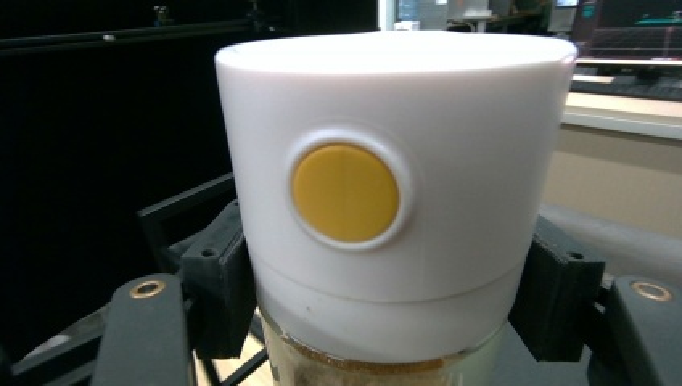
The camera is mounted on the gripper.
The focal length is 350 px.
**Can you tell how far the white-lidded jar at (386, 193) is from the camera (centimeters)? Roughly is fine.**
Roughly 5 centimeters from the viewpoint.

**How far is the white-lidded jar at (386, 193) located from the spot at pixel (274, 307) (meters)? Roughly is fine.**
About 0.04 meters, straight-line.

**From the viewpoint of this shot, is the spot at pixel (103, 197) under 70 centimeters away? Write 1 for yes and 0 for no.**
0

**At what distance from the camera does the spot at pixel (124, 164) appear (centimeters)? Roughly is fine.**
115 centimeters, roughly.

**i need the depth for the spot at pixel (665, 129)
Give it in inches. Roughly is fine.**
46 inches from the camera.

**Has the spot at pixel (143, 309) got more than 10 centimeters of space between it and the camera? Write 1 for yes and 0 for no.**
0

